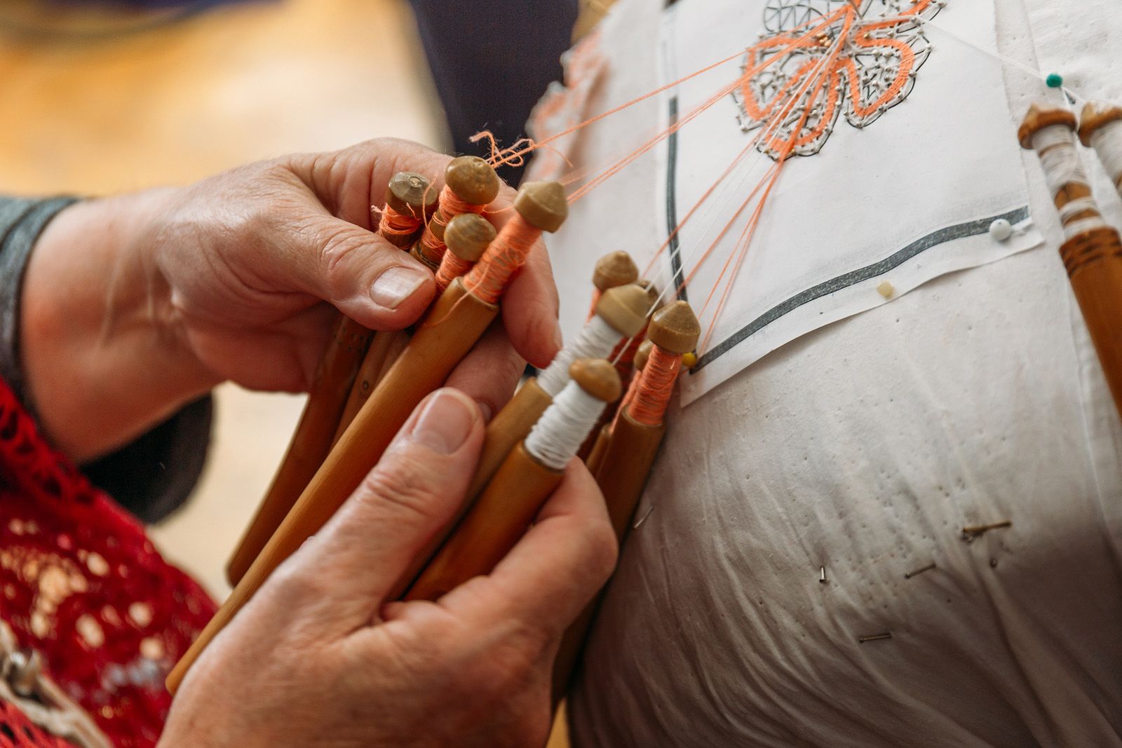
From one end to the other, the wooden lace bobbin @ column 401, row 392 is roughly 150 mm.
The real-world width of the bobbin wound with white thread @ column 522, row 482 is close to 12 mm.
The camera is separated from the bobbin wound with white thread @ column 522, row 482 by 265 mm.
